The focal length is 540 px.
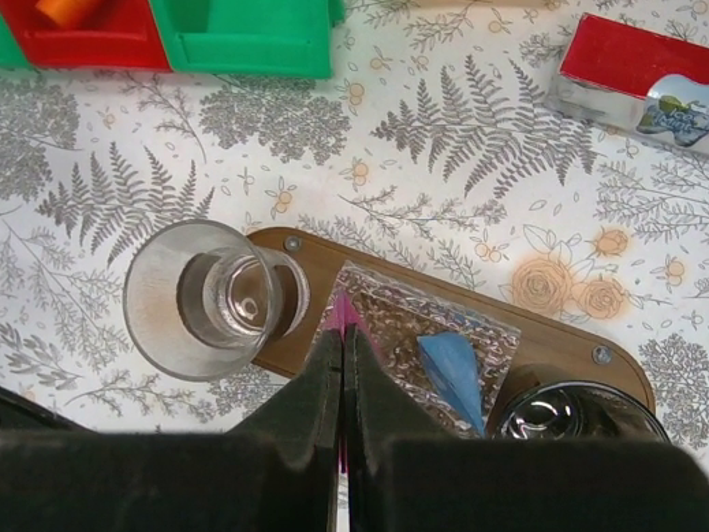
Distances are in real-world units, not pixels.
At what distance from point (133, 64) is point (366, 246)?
221mm

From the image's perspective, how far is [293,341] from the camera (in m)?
0.377

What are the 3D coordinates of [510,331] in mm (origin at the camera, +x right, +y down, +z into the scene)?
(80, 34, 276)

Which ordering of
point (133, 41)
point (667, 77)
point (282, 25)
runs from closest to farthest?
1. point (667, 77)
2. point (133, 41)
3. point (282, 25)

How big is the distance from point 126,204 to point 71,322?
107 mm

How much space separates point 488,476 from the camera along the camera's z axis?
0.033 m

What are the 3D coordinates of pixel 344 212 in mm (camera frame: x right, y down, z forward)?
(-7, -39, 400)

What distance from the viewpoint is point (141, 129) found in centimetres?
42.9

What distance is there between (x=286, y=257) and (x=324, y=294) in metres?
0.038

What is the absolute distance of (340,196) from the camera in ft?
1.314

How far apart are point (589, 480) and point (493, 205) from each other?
0.364 m

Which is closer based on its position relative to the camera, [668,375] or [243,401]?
[668,375]

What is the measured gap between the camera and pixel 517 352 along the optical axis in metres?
0.350

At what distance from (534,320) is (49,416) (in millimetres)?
390

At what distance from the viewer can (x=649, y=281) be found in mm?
364

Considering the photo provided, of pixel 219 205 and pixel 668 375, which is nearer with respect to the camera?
pixel 668 375

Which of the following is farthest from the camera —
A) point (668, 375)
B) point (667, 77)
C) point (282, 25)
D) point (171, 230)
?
point (282, 25)

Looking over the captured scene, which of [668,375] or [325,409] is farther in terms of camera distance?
[668,375]

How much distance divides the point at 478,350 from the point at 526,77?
0.213m

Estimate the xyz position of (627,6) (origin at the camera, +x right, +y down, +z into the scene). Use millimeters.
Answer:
(189, -179, 371)

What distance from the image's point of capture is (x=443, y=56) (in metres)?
0.391

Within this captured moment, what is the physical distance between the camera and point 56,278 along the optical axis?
0.438 meters

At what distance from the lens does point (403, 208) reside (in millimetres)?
393
